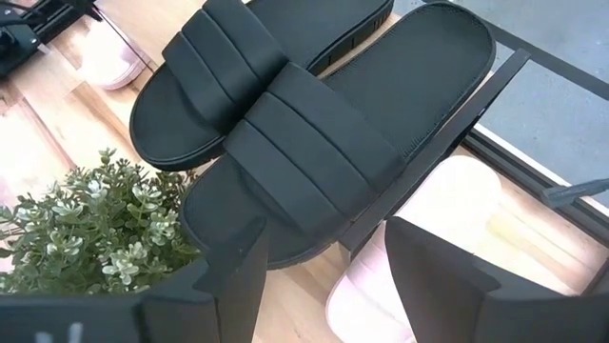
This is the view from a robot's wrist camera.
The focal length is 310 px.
- Answer this for the image: the spot at [247, 89] closer to the camera than the spot at [161, 57]?
- Yes.
- If I'm looking through this camera, how far away is the spot at [253, 72]?
- Roughly 22.3 cm.
- Need to know the nearer one: the spot at [497, 260] or the spot at [551, 24].
- The spot at [497, 260].
- distance camera the spot at [189, 122]
- Roughly 25.3 cm.
- Give me the direct distance from the spot at [313, 310] to the spot at [161, 57].
- Roughly 32.3 cm.
